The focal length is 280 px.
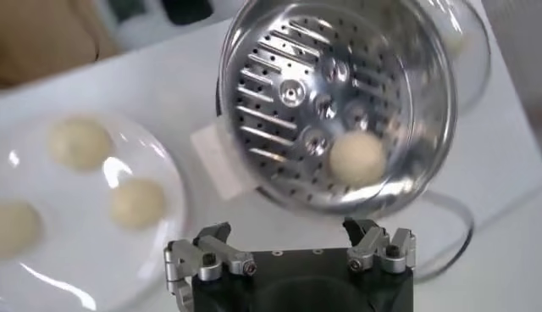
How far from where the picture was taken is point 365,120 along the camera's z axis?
381 mm

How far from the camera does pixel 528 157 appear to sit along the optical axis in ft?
2.064

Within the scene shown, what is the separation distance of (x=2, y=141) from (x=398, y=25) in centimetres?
58.8

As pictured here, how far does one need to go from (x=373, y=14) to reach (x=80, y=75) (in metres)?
0.451

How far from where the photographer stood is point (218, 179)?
0.304m

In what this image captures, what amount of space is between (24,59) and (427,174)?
1.392 metres

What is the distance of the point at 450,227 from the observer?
577mm

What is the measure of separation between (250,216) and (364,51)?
328mm

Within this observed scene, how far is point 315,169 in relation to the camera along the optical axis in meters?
0.370

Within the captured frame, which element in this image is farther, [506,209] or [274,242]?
[506,209]

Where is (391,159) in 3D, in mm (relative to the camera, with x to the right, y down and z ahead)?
(162, -2, 382)

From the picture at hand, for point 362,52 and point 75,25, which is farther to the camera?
point 75,25

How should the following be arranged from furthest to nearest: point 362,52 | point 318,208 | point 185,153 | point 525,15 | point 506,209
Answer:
point 525,15
point 506,209
point 185,153
point 362,52
point 318,208

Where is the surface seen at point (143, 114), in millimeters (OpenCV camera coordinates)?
(-218, -78, 465)

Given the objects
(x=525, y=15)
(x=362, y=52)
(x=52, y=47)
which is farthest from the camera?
(x=52, y=47)

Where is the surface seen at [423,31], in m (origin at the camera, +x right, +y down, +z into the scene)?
(0.192, -0.166, 0.353)

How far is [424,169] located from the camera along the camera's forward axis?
34.5 centimetres

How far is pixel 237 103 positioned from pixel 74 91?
28.7 cm

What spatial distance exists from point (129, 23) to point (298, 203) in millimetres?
935

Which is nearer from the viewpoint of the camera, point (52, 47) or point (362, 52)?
point (362, 52)

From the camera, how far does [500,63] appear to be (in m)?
0.619

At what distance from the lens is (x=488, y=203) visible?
600 mm

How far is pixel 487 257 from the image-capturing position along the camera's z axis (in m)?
0.594
